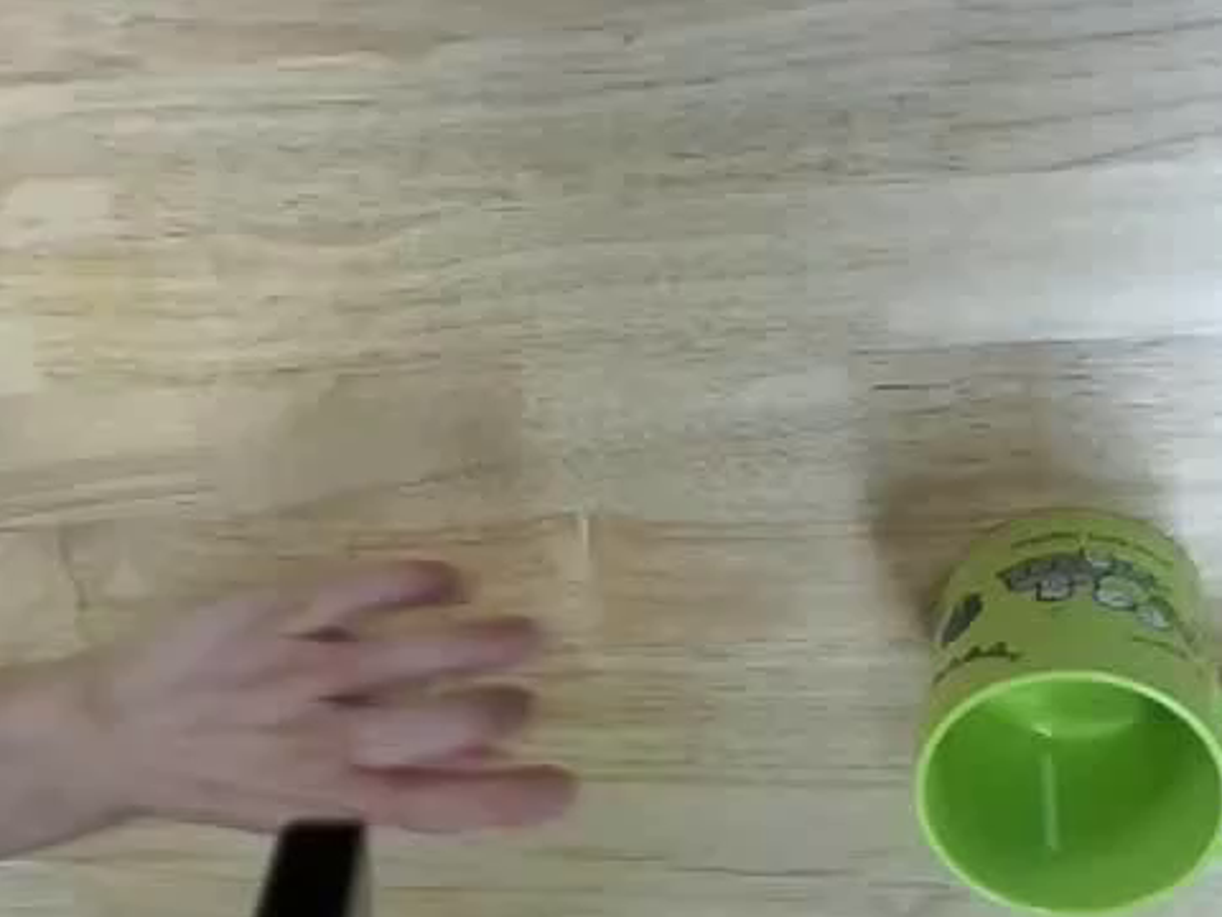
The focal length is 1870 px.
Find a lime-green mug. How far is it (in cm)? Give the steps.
Location: (1093, 734)
Endpoints: (1040, 516), (1154, 899)
Apparent size = sqrt((1154 - 1040)**2 + (899 - 516)**2) = 400 px
True size ~ 11.9 cm
Depth = focal length * true size / apparent size = 1870 * 11.9 / 400 = 55.6 cm
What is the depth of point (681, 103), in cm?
53.6
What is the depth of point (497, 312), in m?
0.585
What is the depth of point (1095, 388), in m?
0.552
